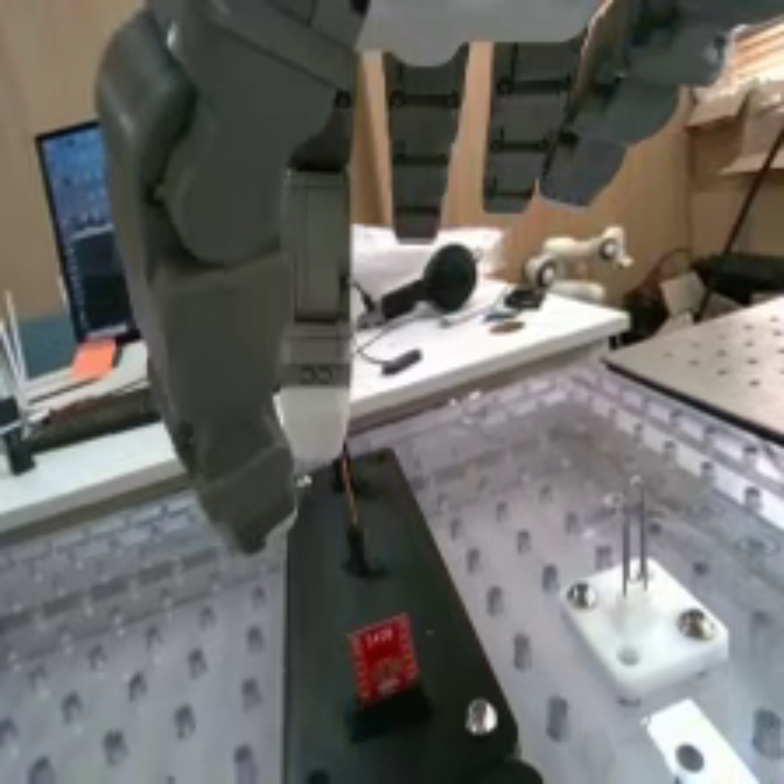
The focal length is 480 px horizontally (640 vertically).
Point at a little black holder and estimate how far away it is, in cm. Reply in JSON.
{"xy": [390, 715], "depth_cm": 14.7}
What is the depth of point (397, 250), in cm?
104.5
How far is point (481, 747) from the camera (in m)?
0.14
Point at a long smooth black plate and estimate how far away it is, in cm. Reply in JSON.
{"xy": [313, 603], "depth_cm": 20.0}
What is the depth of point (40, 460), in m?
0.73
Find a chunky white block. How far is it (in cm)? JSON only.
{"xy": [645, 628], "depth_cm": 15.8}
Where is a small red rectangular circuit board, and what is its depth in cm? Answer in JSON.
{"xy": [386, 656], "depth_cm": 15.0}
